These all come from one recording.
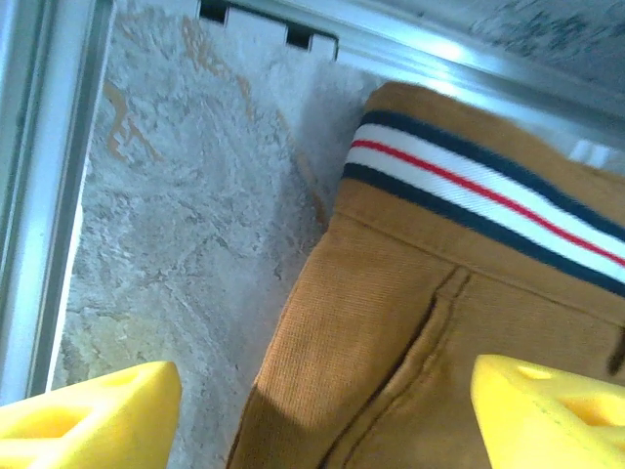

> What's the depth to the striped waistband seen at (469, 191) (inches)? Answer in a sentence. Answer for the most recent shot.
It's roughly 4.3 inches from the lens.
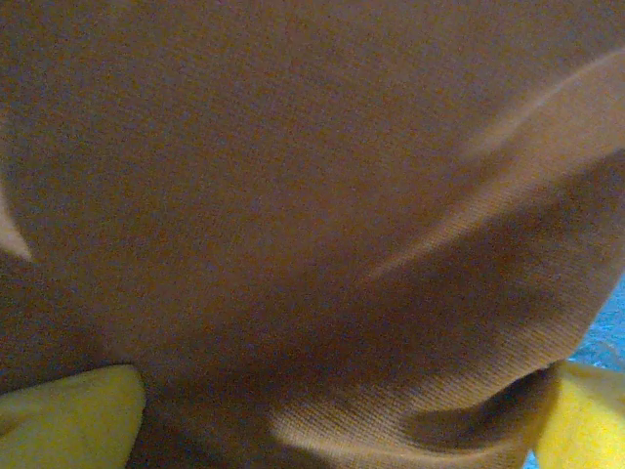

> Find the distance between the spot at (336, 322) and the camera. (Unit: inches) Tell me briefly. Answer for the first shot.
Around 4.0 inches.
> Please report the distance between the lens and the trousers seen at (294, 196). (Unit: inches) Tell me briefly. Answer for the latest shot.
Somewhere near 3.8 inches.
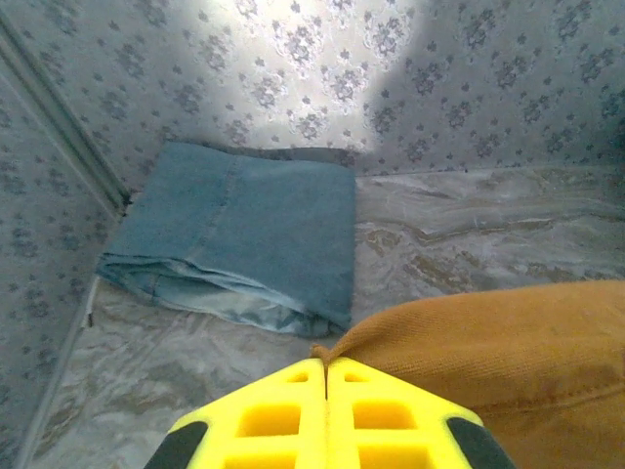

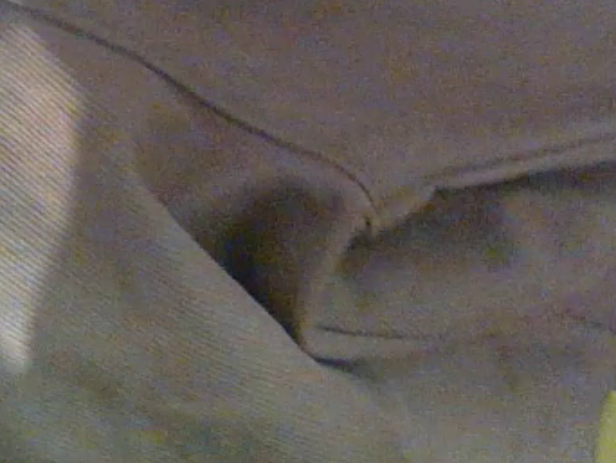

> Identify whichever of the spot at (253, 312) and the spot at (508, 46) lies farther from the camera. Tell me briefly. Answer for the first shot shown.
The spot at (508, 46), by depth.
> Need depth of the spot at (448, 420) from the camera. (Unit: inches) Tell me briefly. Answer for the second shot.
3.5 inches, roughly.
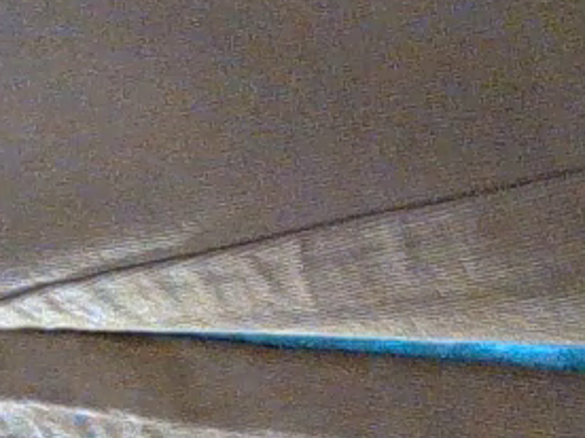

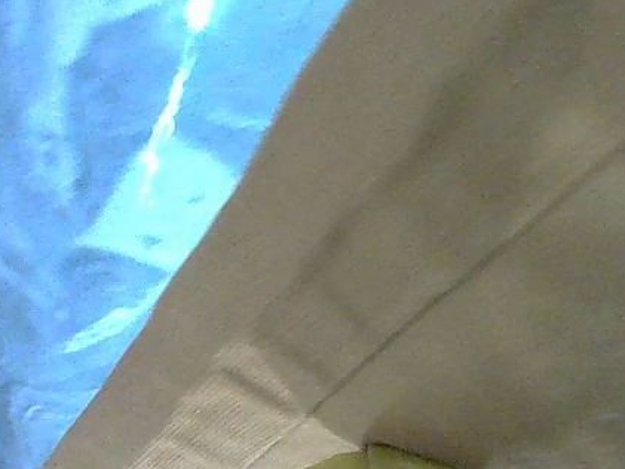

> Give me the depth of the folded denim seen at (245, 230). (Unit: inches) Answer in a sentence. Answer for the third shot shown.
The depth is 21.9 inches.
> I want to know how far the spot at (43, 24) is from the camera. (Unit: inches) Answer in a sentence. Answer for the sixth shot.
The depth is 3.2 inches.
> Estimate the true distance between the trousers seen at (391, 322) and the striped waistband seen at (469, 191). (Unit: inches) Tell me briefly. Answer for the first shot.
1.7 inches
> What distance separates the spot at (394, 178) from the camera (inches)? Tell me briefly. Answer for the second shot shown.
3.9 inches, roughly.
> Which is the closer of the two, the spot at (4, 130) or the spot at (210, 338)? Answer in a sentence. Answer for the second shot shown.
I'd say the spot at (4, 130).
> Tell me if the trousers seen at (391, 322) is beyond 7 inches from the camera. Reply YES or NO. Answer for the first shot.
NO
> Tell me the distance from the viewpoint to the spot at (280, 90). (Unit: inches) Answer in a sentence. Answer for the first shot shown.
It's about 4.5 inches away.
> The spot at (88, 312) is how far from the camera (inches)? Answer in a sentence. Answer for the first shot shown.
I'd say 3.9 inches.
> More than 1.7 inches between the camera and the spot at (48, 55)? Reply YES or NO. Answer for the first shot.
YES
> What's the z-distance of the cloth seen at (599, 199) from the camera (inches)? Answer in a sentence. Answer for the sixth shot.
The cloth seen at (599, 199) sits about 2.3 inches away.
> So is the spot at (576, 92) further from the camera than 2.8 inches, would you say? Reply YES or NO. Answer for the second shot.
YES
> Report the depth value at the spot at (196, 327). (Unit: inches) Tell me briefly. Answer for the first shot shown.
Somewhere near 4.2 inches.
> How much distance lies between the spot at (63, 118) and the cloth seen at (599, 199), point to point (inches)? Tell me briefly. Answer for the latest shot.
Just about 2.9 inches.
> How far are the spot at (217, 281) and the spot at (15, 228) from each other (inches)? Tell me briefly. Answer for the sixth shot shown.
Approximately 1.7 inches.
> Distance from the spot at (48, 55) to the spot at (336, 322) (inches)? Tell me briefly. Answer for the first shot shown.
4.1 inches or so.
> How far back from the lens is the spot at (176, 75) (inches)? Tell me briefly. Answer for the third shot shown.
21.0 inches.
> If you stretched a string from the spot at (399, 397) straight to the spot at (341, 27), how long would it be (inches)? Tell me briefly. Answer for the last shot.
About 2.0 inches, straight-line.
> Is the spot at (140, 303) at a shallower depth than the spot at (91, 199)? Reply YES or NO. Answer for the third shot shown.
YES
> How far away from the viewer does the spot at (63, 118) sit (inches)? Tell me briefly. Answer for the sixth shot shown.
Roughly 3.5 inches.
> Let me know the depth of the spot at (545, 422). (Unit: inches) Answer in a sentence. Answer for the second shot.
It's roughly 3.2 inches from the lens.
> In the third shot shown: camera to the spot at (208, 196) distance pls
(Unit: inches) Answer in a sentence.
The depth is 23.3 inches.
